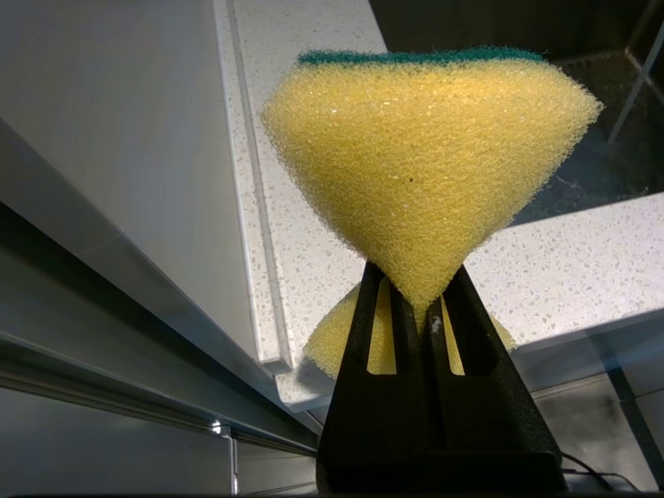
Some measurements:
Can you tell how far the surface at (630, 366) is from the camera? Roughly 0.969 m.
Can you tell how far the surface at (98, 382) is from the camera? Roughly 0.200 m.
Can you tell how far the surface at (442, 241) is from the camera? Roughly 0.085 m.
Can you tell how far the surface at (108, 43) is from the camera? Roughly 0.167 m.
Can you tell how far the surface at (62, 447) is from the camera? Roughly 0.176 m.
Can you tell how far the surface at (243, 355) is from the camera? Roughly 0.271 m.
